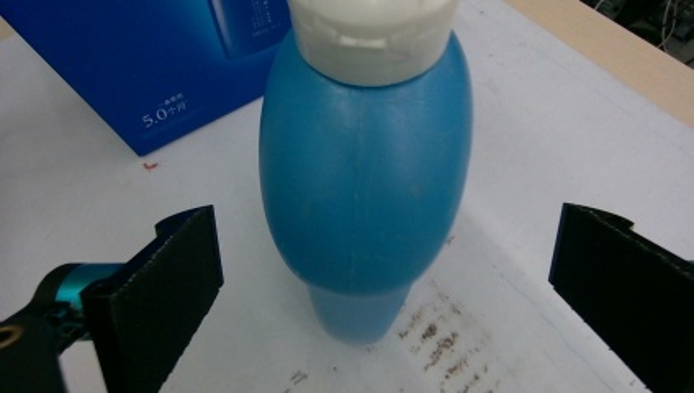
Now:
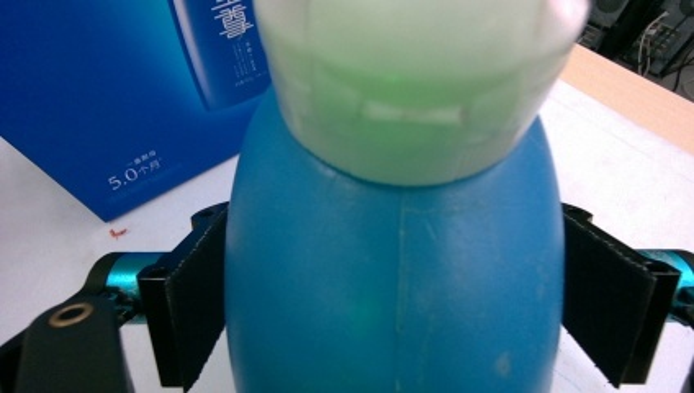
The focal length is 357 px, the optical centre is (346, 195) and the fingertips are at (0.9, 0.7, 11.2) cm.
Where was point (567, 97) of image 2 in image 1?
[562, 57]
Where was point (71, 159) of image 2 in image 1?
[113, 97]
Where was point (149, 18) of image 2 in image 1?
out of view
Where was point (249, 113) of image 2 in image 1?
[268, 59]
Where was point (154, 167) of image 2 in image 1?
[181, 109]
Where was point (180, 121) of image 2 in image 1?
[204, 68]
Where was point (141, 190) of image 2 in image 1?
[170, 129]
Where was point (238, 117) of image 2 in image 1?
[254, 64]
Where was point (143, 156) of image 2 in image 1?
[172, 98]
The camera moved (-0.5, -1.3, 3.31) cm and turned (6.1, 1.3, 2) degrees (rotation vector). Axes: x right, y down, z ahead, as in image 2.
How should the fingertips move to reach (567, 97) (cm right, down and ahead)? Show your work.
Match in image 1: (562, 57)
Lens distortion: small
Without the rotation = (562, 57) rotated by (-6.1, -1.3, -2) degrees = (540, 94)
Shift in x = 540 - 567 = -27 px
Pixels from centre = 540 - 346 = 194 px
Depth = (focal length × move right - pixels from centre × move ahead) / shift = (357 × (-0.5) - 194 × 3.31) / (-27) = (-178.5 - 642.14) / (-27) = -820.64 / (-27) = 30.4 cm
Right of the camera ≈ 19.0 cm
Down from the camera ≈ -8.5 cm
Offset = (right, down, depth) - fingertips = (19.0, -8.5, 30.4) - (0.9, 0.7, 11.2) = (18.1, -9.2, 19.2) cm
Is that point where the fingertips would close? no
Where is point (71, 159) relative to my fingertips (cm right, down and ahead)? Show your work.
Match in image 1: (113, 97)
Lens distortion: small
Without the rotation = (113, 97) rotated by (-6.1, -1.3, -2) degrees = (104, 144)
Shift in x = 104 - 71 = 33 px
Pixels from centre = 104 - 346 = -242 px
Depth = (focal length × move right - pixels from centre × move ahead) / shift = (357 × (-0.5) - (-242) × 3.31) / 33 = (-178.5 - (-801.02)) / 33 = 622.52 / 33 = 18.9 cm
Right of the camera = (x - centre x) × depth / focal length = (71 - 346) × 18.9 / 357 = -14.6 cm
Down from the camera = (y - centre y) × depth / focal length = (159 - 195) × 18.9 / 357 = -1.9 cm
Offset = (right, down, depth) - fingertips = (-14.6, -1.9, 18.9) - (0.9, 0.7, 11.2) = (-15.5, -2.6, 7.7) cm
Is that point where the fingertips would close? no
